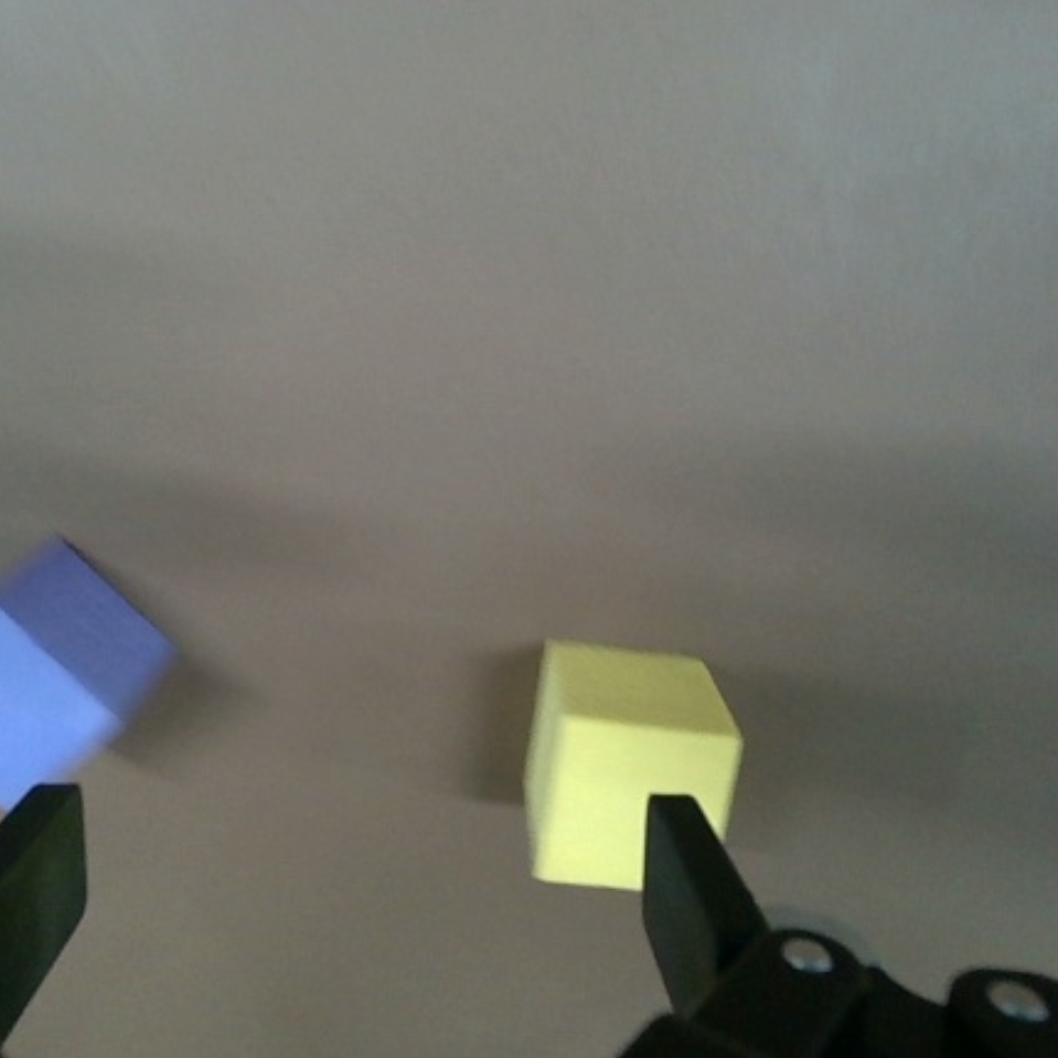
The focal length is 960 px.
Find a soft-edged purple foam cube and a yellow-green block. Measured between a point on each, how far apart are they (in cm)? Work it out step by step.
Soft-edged purple foam cube: at (33, 672), depth ≈ 31.4 cm
Yellow-green block: at (633, 727), depth ≈ 30.9 cm
Difference in the image plane ≈ 19.8 cm
Depth difference = 31.4 - 30.9 = 0.5 cm
Total distance = √(difference in the image plane² + depth difference²) = √(19.8² + 0.5²) = 19.8 cm
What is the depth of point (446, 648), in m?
0.37
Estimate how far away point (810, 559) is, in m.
0.35
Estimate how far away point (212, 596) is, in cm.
36.6
